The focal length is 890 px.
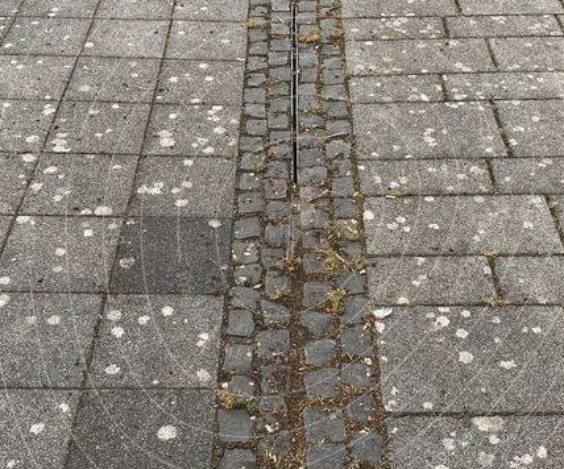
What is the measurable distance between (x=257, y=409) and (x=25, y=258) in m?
1.50

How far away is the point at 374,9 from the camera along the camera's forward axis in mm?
6810

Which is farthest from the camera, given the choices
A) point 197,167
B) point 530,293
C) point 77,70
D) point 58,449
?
point 77,70

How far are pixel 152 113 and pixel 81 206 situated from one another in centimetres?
103

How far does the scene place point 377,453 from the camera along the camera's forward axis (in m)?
3.41

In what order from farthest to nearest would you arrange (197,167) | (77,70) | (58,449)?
(77,70), (197,167), (58,449)

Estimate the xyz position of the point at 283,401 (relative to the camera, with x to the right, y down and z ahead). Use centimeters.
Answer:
(1, 69, 366)

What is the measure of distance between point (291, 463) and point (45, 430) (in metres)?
0.98

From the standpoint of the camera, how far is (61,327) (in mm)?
3963

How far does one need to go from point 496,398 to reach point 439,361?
30cm

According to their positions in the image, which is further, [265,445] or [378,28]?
[378,28]

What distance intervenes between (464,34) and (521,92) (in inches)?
35.8

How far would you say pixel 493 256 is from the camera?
4.35 m

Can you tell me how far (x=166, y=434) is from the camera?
3.48m

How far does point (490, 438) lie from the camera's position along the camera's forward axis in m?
3.44

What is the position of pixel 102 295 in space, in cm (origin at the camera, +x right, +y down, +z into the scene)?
(-84, 29, 414)

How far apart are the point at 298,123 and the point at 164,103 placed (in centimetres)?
87

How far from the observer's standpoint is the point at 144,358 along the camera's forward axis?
381 cm

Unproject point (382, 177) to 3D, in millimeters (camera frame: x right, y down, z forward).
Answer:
(565, -320, 4961)

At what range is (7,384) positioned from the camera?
3.69m

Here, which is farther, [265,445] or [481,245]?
[481,245]

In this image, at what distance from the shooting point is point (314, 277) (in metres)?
4.29
